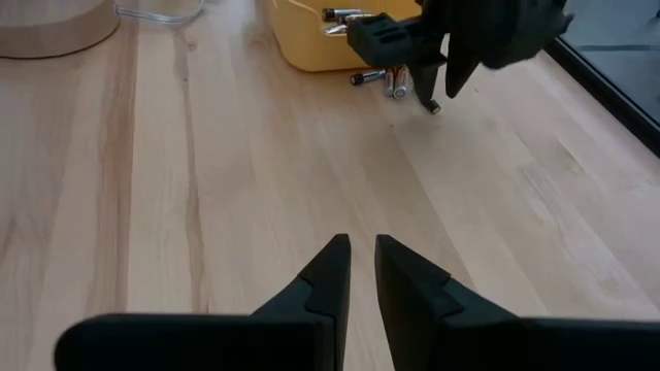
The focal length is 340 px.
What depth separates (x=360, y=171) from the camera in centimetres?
28.1

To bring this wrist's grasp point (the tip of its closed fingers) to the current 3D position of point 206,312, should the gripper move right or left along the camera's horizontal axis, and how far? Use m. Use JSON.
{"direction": "left", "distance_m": 0.085}

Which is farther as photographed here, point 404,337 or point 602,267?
point 602,267

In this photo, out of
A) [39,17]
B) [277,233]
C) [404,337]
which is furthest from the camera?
[39,17]

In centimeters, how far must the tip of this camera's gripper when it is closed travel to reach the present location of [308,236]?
13.4

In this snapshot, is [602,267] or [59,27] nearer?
[602,267]

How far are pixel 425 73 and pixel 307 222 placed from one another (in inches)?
6.71

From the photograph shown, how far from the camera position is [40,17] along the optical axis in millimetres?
288

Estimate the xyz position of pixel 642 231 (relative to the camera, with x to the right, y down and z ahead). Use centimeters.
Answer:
(27.6, 3.9, 29.2)

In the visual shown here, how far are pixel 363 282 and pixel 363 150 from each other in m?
0.120

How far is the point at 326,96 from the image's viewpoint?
0.331 m

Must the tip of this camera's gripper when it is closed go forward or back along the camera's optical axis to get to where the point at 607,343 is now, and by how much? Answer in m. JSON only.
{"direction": "back", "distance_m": 0.074}

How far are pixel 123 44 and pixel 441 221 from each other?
0.344 metres

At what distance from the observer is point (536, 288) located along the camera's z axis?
243 millimetres

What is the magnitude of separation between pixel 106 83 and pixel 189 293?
0.699ft

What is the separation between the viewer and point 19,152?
24.2 centimetres

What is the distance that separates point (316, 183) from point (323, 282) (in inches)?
7.81

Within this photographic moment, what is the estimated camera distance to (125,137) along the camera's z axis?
0.264 m

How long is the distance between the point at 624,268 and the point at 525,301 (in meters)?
0.104

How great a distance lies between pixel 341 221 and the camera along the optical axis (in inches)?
9.90

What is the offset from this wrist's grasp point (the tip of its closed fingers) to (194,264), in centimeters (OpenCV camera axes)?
(-9.9, 3.1, 10.6)

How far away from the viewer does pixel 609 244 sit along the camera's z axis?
278 millimetres

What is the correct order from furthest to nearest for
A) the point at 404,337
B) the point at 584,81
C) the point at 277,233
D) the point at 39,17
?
the point at 584,81, the point at 39,17, the point at 277,233, the point at 404,337

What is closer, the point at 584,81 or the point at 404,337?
the point at 404,337

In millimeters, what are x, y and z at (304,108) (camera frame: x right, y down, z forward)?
(-25, -75, 315)

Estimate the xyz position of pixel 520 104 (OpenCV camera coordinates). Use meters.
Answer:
(0.214, -0.094, 0.375)

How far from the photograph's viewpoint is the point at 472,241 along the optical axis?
10.18 inches
